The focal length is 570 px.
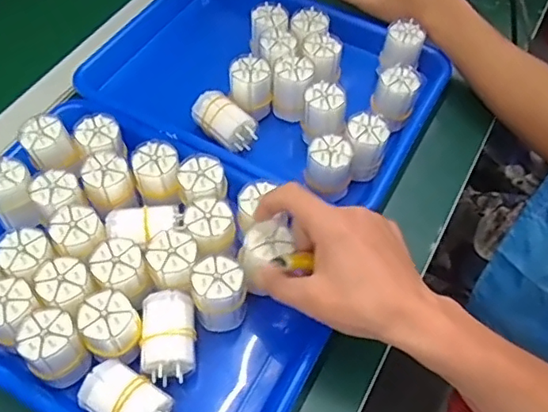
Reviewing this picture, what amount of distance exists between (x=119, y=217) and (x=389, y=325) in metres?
0.235

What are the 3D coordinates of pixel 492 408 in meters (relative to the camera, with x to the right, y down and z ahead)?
(0.144, 0.133, 0.376)

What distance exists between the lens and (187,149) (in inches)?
21.01

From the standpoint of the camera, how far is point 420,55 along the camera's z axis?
0.617m

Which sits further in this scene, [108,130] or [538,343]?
[538,343]

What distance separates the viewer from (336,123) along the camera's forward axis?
519 millimetres

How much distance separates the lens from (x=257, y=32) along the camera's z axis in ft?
1.913

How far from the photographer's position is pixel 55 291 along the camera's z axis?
0.409 meters

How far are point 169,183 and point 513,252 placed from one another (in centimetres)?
47.2

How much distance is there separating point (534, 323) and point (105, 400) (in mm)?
585

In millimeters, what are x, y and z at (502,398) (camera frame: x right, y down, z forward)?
(148, 124, 369)

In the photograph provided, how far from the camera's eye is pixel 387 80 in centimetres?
53.8

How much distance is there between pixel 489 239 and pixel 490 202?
63 millimetres

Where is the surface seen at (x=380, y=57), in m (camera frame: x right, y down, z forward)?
(0.113, -0.157, 0.605)

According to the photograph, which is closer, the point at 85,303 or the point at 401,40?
the point at 85,303

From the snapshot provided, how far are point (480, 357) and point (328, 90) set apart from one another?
0.885 feet

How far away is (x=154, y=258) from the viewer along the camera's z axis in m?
0.425

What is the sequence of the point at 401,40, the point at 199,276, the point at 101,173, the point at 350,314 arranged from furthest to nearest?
the point at 401,40, the point at 101,173, the point at 199,276, the point at 350,314

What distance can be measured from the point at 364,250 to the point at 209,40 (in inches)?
18.06

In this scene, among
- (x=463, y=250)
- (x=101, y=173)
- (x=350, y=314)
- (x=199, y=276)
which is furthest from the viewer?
(x=463, y=250)

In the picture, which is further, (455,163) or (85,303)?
(455,163)

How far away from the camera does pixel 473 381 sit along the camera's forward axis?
374 mm

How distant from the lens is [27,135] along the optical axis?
0.486 m
